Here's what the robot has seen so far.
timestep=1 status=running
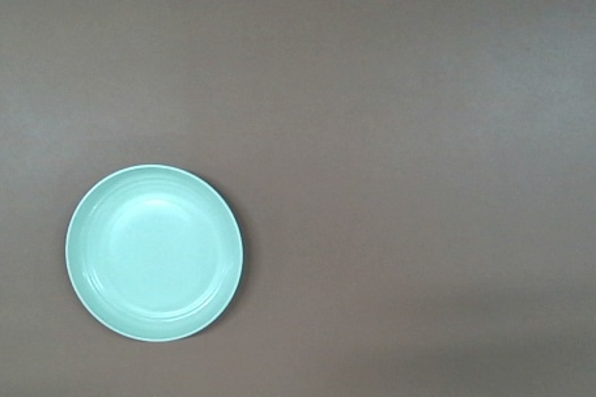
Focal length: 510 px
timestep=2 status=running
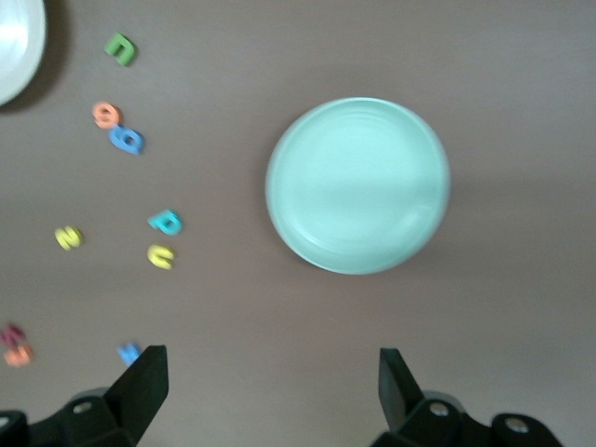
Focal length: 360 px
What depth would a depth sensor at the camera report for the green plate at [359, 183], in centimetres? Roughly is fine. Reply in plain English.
The camera is separated from the green plate at [359, 183] by 42 cm.
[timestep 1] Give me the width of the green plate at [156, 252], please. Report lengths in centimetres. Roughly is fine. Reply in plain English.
The green plate at [156, 252] has a width of 20 cm.
